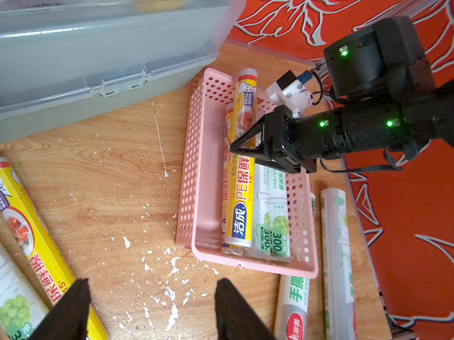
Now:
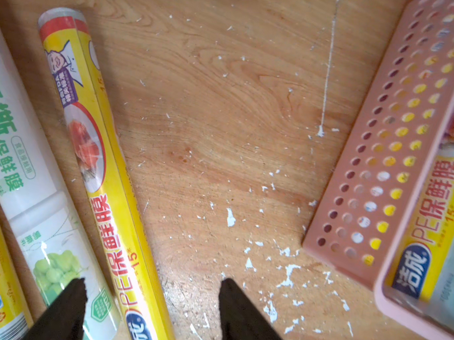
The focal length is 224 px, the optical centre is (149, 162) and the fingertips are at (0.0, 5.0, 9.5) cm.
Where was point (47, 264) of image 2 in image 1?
[7, 307]
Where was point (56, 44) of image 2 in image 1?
out of view
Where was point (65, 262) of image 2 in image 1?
[18, 302]
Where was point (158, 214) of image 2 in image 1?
[79, 256]
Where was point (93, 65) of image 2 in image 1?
[16, 183]
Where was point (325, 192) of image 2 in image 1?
[179, 207]
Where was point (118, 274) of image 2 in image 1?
[55, 299]
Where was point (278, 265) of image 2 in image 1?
[165, 261]
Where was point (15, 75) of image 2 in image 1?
out of view
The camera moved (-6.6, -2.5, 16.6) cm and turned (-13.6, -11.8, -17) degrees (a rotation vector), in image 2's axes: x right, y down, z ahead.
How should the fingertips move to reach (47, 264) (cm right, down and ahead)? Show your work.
Match in image 1: (7, 307)
Lens distortion: small, but non-square pixels can throw off triangulation
Depth by eye ≈ 16.5 cm
Right of the camera ≈ -7.5 cm
Down from the camera ≈ 7.1 cm
From the fingertips = (right, down, depth) - fingertips = (-7.5, 7.1, 16.5) - (0.0, 5.0, 9.5) = (-7.5, 2.1, 7.0) cm
Would the fingertips close on that exact spot? no
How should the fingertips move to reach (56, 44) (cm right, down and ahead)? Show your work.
Match in image 1: out of view, so can't triangulate
Depth by eye ≈ 17.5 cm
Right of the camera ≈ -7.2 cm
Down from the camera ≈ -8.7 cm
From the fingertips = (right, down, depth) - fingertips = (-7.2, -8.7, 17.5) - (0.0, 5.0, 9.5) = (-7.2, -13.7, 8.0) cm
Would the fingertips close on that exact spot? no
